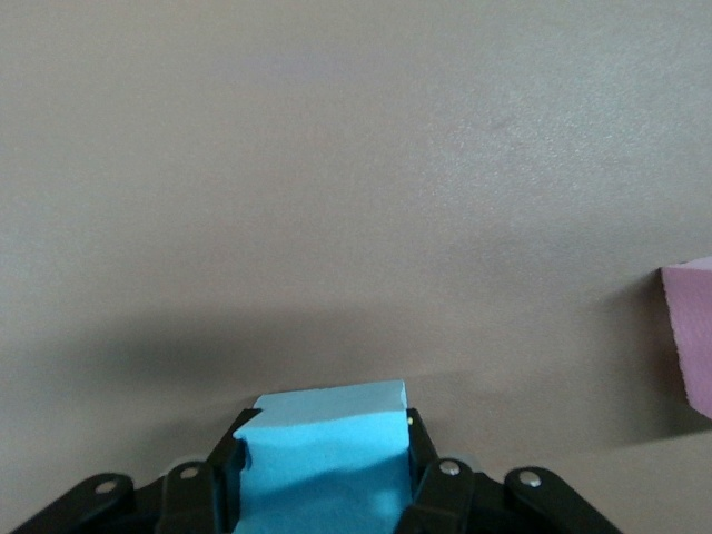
3D distance between the light blue block at column 328, row 406 and the spot at pixel column 463, row 244: 8 cm
closer one (the light blue block at column 328, row 406, the spot at pixel column 385, row 17): the light blue block at column 328, row 406
estimated 3D distance, the spot at pixel column 255, row 289 to the spot at pixel column 131, row 237: 6 cm
distance from camera to the spot at pixel column 131, row 237: 19 cm
